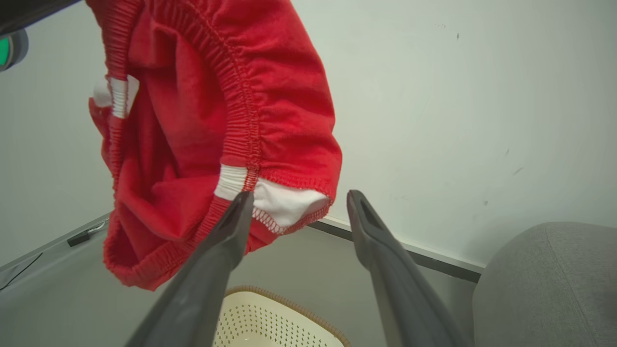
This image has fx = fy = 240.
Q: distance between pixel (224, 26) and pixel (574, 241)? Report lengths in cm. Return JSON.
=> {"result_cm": 50.7}
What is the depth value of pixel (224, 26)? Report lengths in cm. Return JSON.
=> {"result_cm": 11.4}
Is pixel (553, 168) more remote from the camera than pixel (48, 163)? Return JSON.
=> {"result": false}
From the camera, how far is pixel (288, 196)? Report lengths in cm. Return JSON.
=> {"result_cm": 12.9}
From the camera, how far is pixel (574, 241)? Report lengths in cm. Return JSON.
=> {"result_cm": 32.9}
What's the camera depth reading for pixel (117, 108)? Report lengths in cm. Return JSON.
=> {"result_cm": 11.6}
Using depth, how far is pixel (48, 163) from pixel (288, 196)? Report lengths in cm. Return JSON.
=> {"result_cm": 90.3}
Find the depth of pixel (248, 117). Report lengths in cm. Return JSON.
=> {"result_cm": 12.4}
